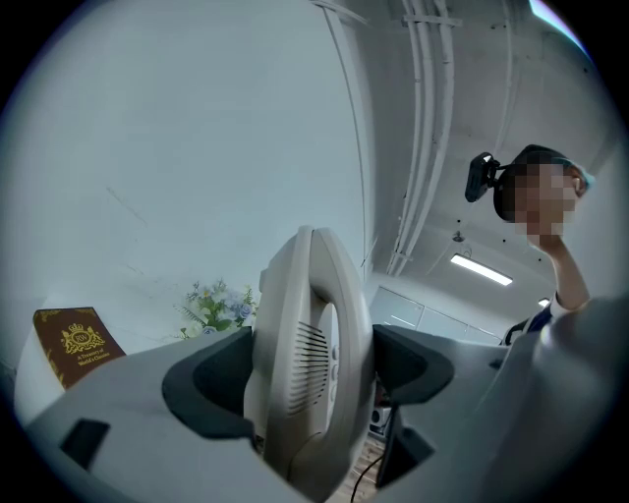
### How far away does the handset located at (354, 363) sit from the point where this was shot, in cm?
~6.3 centimetres

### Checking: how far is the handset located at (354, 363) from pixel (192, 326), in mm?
~319 millimetres

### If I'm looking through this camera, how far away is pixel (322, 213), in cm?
~81.8 centimetres

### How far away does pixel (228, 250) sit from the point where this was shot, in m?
~0.434 metres

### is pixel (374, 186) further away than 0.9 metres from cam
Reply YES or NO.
YES

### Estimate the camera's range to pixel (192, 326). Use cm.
~22.7 centimetres

